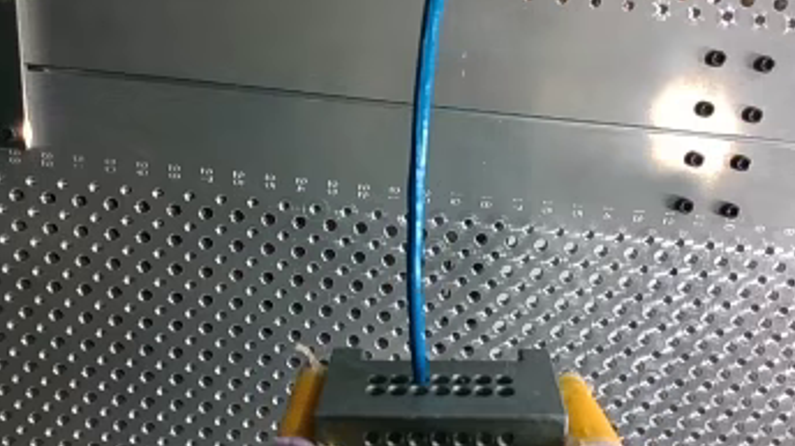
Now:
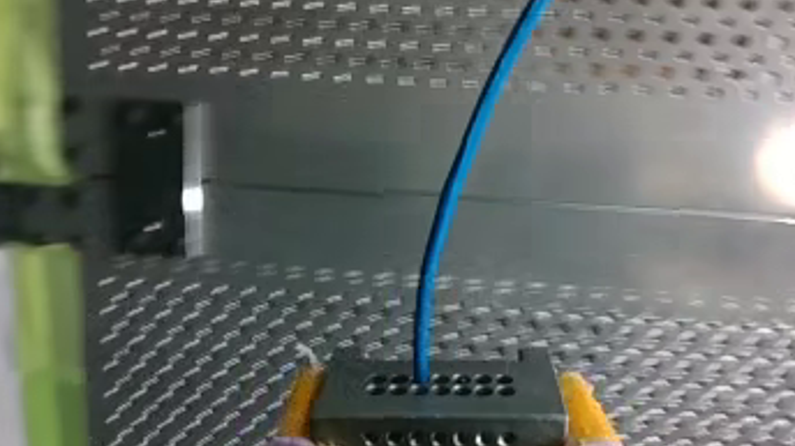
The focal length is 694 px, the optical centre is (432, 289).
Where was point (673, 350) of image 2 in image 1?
[556, 260]
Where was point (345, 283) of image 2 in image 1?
[227, 184]
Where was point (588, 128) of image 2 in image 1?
[473, 28]
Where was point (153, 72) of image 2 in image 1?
out of view
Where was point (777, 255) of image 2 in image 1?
[653, 166]
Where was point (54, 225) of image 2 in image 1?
out of view
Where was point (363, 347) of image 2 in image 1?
[243, 254]
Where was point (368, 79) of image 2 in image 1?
out of view
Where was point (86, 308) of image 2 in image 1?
out of view
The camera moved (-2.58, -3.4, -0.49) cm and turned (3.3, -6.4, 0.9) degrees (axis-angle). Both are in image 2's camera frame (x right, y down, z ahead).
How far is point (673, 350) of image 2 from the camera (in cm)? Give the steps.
Same point in image 1: (556, 260)
Lens distortion: small
Corrected for the turn = (556, 260) rotated by (-3.3, 6.4, -0.9) degrees = (638, 297)
Disparity in y = 297 - 350 = -53 px
Pixels from centre = 297 - 289 = 8 px
Depth = (focal length × move down - pixels from centre × move ahead) / disparity = (694 × (-3.4) - 8 × (-0.49)) / (-53) = (-2359.6 - (-3.92)) / (-53) = -2355.68 / (-53) = 44.4 cm
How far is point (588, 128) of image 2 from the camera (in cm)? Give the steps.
Same point in image 1: (473, 28)
Lens distortion: small
Corrected for the turn = (473, 28) rotated by (-3.3, 6.4, -0.9) degrees = (546, 69)
Disparity in y = 69 - 128 = -59 px
Pixels from centre = 69 - 289 = -220 px
Depth = (focal length × move down - pixels from centre × move ahead) / disparity = (694 × (-3.4) - (-220) × (-0.49)) / (-59) = (-2359.6 - 107.8) / (-59) = -2467.4 / (-59) = 41.8 cm
